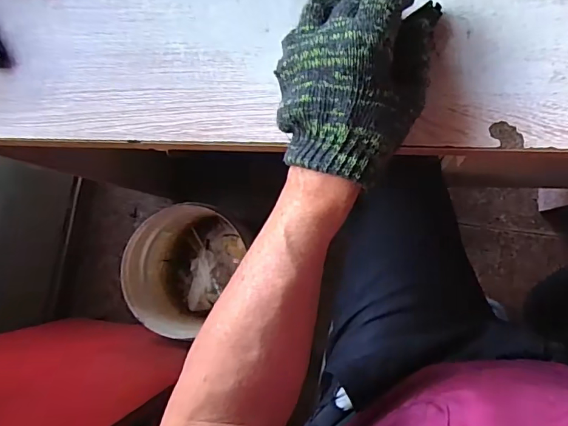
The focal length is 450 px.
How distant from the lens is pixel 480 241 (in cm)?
105.0

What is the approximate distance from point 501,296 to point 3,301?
4.218 feet

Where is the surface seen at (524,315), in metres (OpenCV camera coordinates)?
(0.559, 0.238, 0.994)

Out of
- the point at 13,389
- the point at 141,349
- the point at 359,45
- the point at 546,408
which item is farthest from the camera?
the point at 141,349

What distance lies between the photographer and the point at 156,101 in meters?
0.383

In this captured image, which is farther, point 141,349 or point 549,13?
point 141,349

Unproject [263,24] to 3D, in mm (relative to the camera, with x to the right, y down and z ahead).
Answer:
(-16, -158, 367)

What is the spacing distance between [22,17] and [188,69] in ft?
0.547

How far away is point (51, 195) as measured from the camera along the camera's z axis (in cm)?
134.4

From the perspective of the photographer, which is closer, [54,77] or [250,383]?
[250,383]

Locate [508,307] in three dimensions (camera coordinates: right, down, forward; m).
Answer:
(0.525, 0.221, 1.001)

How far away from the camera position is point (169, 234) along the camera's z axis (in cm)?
105.4

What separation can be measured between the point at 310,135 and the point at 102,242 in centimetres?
96.8

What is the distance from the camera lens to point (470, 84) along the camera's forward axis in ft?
1.080

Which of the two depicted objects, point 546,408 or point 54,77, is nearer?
point 546,408

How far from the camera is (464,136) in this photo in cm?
32.8

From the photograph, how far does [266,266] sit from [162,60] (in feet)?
0.647

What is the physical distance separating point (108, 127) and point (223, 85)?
0.103 meters

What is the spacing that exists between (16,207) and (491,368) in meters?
1.236

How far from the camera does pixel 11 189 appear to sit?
49.55 inches

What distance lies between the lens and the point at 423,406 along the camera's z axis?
14.08 inches

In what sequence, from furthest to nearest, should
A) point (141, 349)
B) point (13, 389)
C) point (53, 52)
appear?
point (141, 349) > point (13, 389) > point (53, 52)

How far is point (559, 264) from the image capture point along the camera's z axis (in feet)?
3.202
